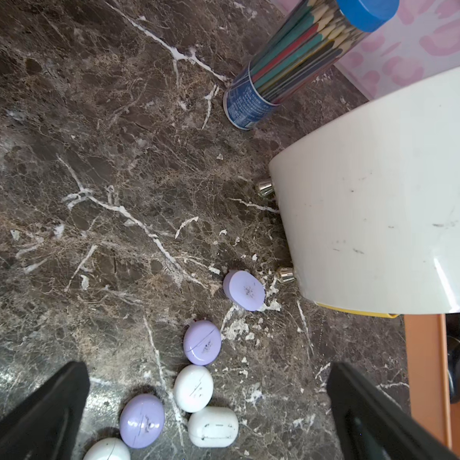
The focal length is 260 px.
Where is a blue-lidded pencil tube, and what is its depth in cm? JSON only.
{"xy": [324, 27], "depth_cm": 22.9}
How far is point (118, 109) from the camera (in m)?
0.320
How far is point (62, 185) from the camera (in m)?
0.287
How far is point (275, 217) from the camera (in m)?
0.402
